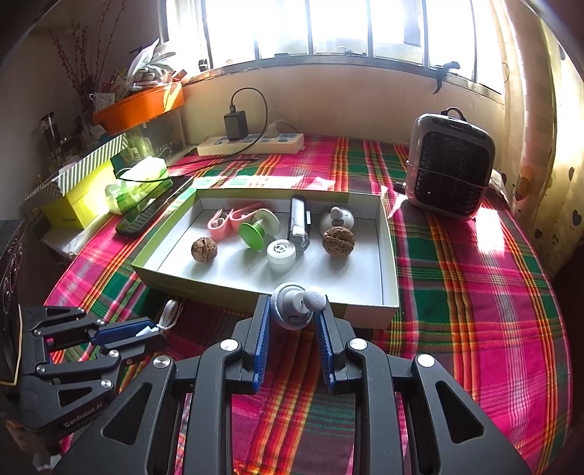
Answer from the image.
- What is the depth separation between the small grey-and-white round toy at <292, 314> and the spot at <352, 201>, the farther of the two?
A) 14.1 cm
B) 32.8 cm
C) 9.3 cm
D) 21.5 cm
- A)
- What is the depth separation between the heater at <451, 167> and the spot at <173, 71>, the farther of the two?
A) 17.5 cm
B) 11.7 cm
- A)
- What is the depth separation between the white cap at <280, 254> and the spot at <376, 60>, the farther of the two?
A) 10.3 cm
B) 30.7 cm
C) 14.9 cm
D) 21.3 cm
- C)
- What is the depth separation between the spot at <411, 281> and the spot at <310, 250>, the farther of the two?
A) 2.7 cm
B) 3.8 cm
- B)
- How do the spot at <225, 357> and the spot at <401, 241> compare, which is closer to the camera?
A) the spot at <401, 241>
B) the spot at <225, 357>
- B)
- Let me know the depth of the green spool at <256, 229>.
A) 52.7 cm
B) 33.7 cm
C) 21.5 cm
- C)
